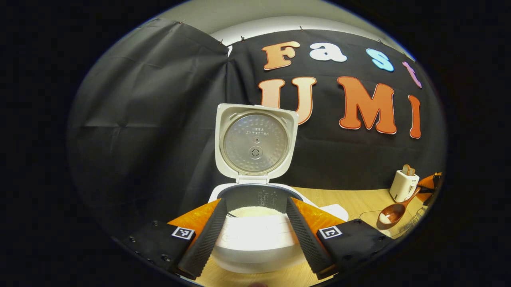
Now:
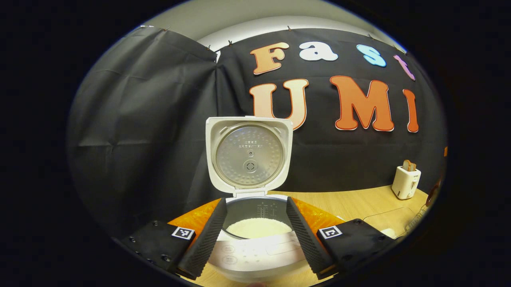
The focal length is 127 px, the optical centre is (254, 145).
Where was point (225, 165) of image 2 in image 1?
[232, 150]
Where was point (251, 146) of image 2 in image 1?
[257, 133]
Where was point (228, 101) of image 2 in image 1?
[237, 93]
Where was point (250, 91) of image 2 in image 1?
[260, 85]
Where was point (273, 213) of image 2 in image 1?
[273, 202]
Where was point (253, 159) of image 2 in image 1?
[259, 145]
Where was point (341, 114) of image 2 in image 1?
[345, 113]
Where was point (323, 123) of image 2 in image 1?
[328, 120]
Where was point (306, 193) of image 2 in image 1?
[306, 188]
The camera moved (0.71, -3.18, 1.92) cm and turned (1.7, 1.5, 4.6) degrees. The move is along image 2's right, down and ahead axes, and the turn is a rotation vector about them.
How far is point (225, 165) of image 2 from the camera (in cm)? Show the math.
Match in image 1: (232, 150)
Lens distortion: small
With the camera's turn undone = (232, 150) rotated by (-1.7, -1.5, -4.6) degrees = (229, 156)
Parallax in y = 156 - 165 = -9 px, too small to triangulate
Depth ≈ 34.8 cm
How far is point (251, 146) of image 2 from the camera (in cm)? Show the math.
Match in image 1: (257, 133)
Lens distortion: small
With the camera's turn undone = (257, 133) rotated by (-1.7, -1.5, -4.6) degrees = (253, 137)
Parallax in y = 137 - 146 = -9 px, too small to triangulate
Depth ≈ 35.1 cm
